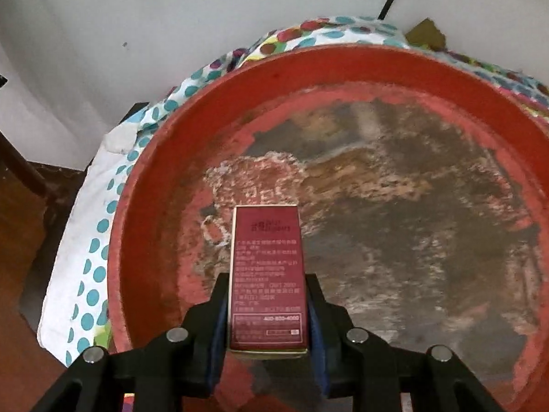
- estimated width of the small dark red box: 3 cm
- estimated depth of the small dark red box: 9 cm
